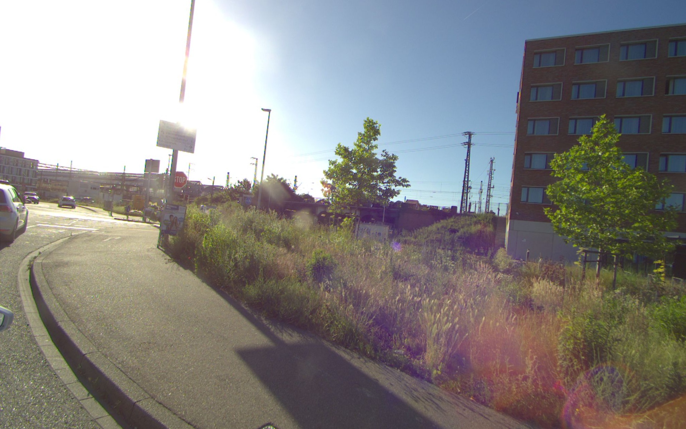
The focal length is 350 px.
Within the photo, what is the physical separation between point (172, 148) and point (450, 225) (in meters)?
40.0

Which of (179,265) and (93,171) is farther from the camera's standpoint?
(93,171)

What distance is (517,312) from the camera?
5265 millimetres

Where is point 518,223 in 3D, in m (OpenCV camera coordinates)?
(15.91, -0.08, 32.26)

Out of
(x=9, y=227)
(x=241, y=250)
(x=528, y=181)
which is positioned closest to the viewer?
(x=241, y=250)

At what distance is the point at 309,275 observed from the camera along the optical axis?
19.9ft

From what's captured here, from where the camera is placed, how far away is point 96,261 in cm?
726

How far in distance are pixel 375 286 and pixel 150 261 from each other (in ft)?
16.8

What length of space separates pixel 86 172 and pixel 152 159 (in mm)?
29099

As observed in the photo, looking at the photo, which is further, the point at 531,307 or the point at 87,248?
the point at 87,248

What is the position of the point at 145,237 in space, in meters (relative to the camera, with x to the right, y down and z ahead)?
(-7.31, 0.46, 12.96)

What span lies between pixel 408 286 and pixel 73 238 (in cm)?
1110

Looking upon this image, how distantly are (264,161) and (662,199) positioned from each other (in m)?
21.3

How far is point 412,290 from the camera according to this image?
605 centimetres

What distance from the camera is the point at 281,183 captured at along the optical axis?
209ft

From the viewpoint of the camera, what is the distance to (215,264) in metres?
6.44

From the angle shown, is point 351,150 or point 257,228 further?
point 351,150

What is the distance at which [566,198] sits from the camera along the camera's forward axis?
1083 centimetres

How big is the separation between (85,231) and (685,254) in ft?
130

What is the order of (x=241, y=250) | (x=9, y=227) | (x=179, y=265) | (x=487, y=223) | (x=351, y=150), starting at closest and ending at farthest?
(x=241, y=250) → (x=179, y=265) → (x=9, y=227) → (x=351, y=150) → (x=487, y=223)

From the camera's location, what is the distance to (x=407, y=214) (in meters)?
52.5

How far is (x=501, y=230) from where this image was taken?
43571 millimetres

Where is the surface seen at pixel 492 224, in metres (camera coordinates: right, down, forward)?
(18.73, 0.07, 44.74)
